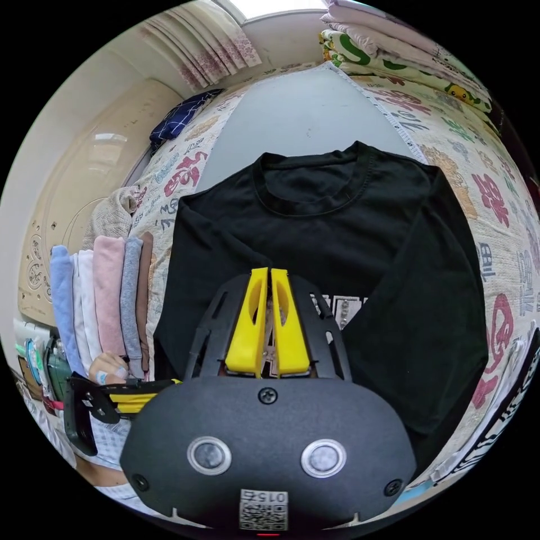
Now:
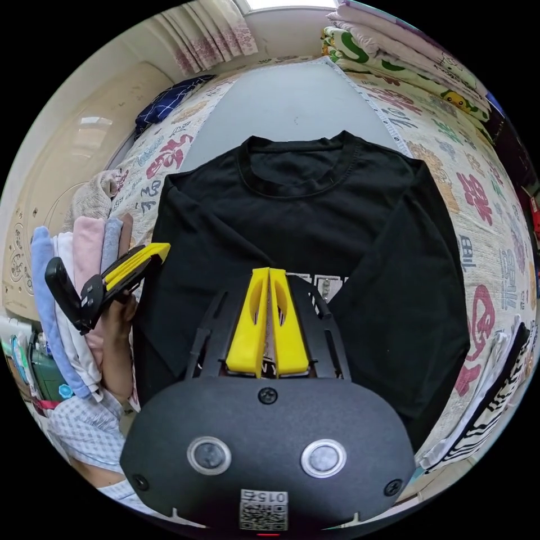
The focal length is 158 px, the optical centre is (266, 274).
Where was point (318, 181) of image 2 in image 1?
[334, 198]
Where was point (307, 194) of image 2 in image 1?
[324, 212]
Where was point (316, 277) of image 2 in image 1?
[335, 297]
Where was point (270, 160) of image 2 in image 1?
[285, 176]
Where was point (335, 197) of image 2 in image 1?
[352, 214]
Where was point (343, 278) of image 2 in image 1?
[363, 299]
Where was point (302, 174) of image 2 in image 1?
[318, 191]
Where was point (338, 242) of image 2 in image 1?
[357, 261]
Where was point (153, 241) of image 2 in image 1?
[171, 258]
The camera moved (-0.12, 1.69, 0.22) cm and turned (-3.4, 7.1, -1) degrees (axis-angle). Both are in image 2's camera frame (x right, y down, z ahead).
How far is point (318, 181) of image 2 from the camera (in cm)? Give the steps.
Same point in image 1: (334, 198)
Lens distortion: too large to triangulate
Depth by eye ≈ 22.5 cm
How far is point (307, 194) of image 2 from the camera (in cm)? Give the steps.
Same point in image 1: (324, 212)
Lens distortion: too large to triangulate
Depth by eye ≈ 22.6 cm
